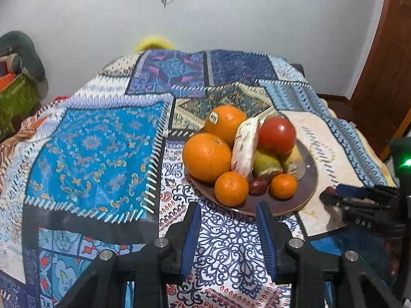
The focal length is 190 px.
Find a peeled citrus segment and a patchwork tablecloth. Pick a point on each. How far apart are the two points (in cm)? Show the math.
Peeled citrus segment: pixel (244, 148), depth ≈ 21.5 cm
Patchwork tablecloth: pixel (99, 151), depth ≈ 24.3 cm
Offset in the image plane ≈ 21.8 cm
Depth offset = 24.3 − 21.5 = 2.8 cm
Total distance = √(offset in the image plane² + depth offset²) = √(21.8² + 2.8²) = 22.0 cm
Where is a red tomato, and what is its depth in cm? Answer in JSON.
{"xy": [277, 133], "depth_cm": 22.6}
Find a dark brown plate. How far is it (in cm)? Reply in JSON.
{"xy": [309, 188], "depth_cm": 24.1}
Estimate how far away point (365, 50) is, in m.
1.428
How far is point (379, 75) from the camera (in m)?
1.374
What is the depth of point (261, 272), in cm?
17.2
